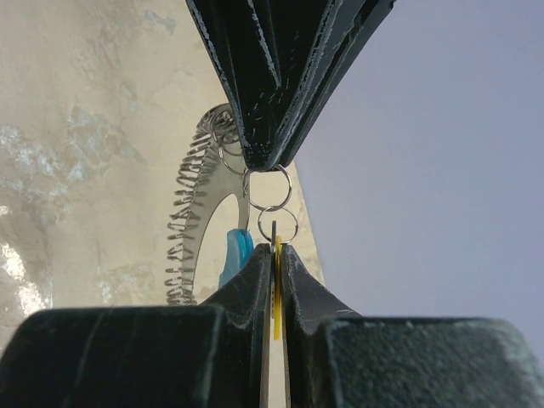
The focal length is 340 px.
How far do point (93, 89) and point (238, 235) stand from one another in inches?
16.70

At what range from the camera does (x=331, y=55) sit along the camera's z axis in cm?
11.5

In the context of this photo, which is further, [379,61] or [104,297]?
[379,61]

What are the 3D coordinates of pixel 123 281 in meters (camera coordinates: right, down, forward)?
(-0.217, 0.102, 0.465)

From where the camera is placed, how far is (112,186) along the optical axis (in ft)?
1.53

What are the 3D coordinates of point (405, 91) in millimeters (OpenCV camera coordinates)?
(228, -213, 601)

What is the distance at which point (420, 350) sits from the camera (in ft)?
0.10

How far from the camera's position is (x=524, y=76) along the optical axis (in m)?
0.49

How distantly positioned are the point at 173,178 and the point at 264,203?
21.2cm

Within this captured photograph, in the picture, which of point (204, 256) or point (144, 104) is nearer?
point (144, 104)

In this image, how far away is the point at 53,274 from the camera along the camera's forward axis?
40.4 cm

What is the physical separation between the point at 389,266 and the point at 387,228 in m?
0.09

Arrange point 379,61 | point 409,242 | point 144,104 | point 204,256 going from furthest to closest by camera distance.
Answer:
1. point 409,242
2. point 379,61
3. point 204,256
4. point 144,104

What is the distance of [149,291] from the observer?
1.610 ft

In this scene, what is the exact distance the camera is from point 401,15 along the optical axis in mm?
572

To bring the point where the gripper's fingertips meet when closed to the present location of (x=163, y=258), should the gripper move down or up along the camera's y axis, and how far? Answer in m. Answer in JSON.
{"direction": "down", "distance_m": 0.059}

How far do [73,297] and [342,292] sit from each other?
0.57 metres

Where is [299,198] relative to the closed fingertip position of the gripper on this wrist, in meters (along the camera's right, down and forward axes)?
(0.050, -0.043, 0.632)

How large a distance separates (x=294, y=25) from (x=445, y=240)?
61.3 centimetres

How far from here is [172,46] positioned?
566 mm

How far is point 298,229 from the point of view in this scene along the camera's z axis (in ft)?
2.49

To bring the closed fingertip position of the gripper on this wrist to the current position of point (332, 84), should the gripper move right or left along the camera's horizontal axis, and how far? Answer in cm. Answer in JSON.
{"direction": "right", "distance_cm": 2.2}

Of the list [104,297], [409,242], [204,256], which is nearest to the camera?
[104,297]

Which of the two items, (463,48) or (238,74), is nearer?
(238,74)

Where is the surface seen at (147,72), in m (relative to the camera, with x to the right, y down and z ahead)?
(-0.208, -0.216, 0.525)

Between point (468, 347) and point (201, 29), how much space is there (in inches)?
5.05

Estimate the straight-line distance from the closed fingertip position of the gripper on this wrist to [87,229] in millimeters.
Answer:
382
